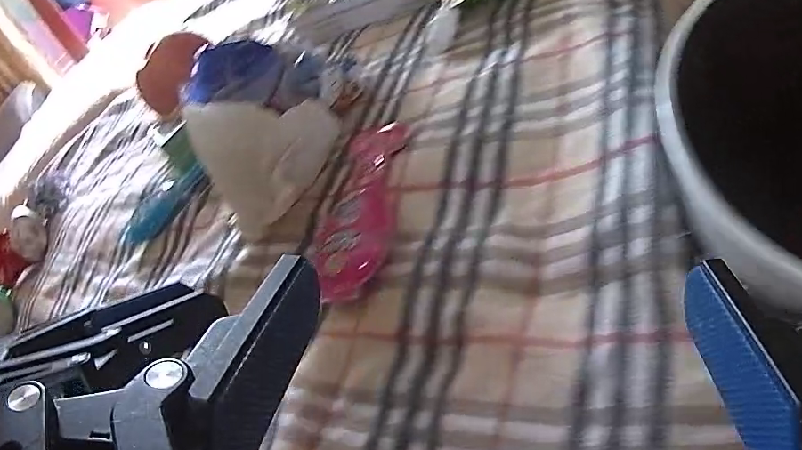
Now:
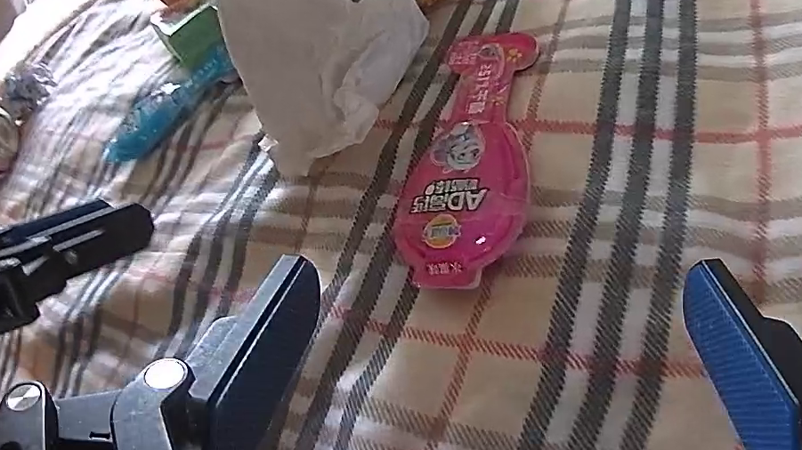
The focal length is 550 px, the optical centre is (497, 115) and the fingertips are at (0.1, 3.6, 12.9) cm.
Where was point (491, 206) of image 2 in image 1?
[365, 246]
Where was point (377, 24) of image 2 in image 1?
[293, 131]
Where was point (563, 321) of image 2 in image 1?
[408, 315]
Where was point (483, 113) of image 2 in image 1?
[369, 183]
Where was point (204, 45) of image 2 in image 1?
[188, 152]
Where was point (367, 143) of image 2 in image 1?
[294, 212]
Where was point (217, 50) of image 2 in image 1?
[196, 156]
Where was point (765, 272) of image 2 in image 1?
[540, 273]
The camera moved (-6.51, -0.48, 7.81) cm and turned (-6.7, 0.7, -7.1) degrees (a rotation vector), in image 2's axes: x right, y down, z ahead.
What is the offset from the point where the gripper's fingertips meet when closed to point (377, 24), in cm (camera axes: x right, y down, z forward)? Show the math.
Match in image 1: (293, 131)
Lens distortion: too large to triangulate
Estimated depth ≈ 20.2 cm
Right of the camera = (x − centre x) × depth ÷ focal length = (377 − 497) × 20.2 ÷ 550 = -4.4 cm
Down from the camera = (y − centre y) × depth ÷ focal length = (24 − 115) × 20.2 ÷ 550 = -3.3 cm
From the fingertips = (right, down, depth) − fingertips = (-4.4, -3.3, 20.2) − (0.1, 3.6, 12.9) = (-4.5, -6.9, 7.3) cm
Between the fingers? no
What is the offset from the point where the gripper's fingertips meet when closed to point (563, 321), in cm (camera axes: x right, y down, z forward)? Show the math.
Match in image 1: (408, 315)
Lens distortion: too large to triangulate
Estimated depth ≈ 14.0 cm
Right of the camera ≈ 1.8 cm
Down from the camera ≈ 5.5 cm
From the fingertips = (right, down, depth) − fingertips = (1.8, 5.5, 14.0) − (0.1, 3.6, 12.9) = (1.7, 1.9, 1.1) cm
Between the fingers? no
